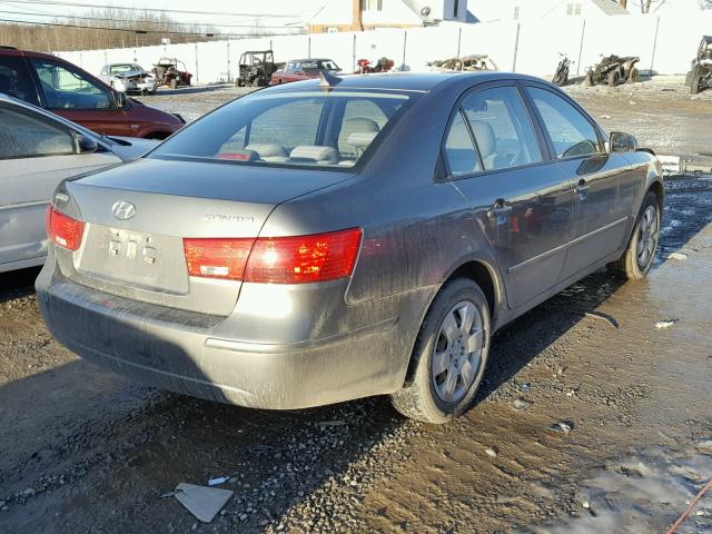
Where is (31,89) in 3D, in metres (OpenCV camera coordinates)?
(-3.62, -1.98, 7.64)

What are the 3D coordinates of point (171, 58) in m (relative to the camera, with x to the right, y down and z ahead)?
(-13.50, -15.29, 50.09)

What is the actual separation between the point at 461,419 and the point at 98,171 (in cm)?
212

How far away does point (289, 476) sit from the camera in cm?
286

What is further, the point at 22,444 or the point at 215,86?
the point at 215,86

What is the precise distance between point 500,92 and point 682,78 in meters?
34.1

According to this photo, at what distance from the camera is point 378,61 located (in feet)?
130

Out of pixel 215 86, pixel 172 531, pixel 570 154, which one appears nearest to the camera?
pixel 172 531

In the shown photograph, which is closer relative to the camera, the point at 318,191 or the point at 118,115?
the point at 318,191

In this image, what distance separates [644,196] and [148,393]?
12.9 feet

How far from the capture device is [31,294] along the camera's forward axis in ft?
17.2

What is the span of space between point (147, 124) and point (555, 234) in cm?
615

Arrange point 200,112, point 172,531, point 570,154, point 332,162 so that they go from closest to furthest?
1. point 172,531
2. point 332,162
3. point 570,154
4. point 200,112

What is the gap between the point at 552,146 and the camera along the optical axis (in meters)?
4.12

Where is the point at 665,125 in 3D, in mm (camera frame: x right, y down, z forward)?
(8373, -3833, 18469)

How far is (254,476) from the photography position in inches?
113

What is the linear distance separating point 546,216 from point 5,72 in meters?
6.40

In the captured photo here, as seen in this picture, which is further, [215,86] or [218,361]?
[215,86]

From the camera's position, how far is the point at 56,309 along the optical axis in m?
3.03

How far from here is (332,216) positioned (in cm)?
256

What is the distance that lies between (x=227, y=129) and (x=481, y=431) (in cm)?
202

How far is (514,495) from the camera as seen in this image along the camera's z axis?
275 centimetres

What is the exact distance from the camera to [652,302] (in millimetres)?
5086
